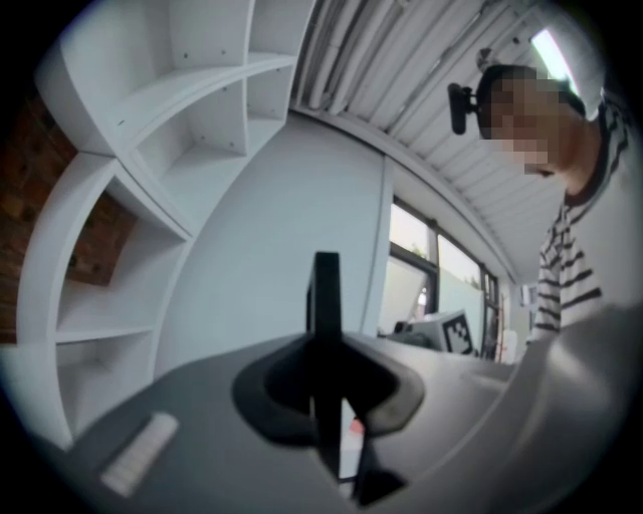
* **less depth (the spot at (409, 153) vs the spot at (216, 288)):** spot at (216, 288)
* **distance camera to the spot at (431, 229) (m):** 1.582
* **distance from the spot at (439, 181) to the spot at (226, 185) (m):** 1.812
* **the spot at (439, 181) rearward offset from the spot at (226, 185) (m):** 0.874
* **the spot at (422, 173) depth value (m):** 1.232
* **camera-to-spot at (385, 311) distance (m):** 1.150
